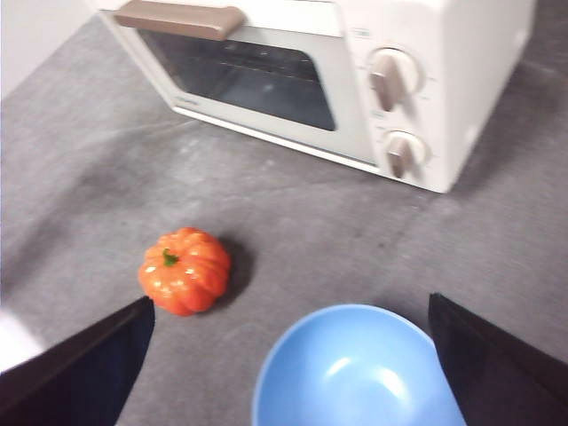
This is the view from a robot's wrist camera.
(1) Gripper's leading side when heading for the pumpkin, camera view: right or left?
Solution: Left.
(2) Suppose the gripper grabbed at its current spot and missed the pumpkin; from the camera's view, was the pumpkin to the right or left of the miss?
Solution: Left.
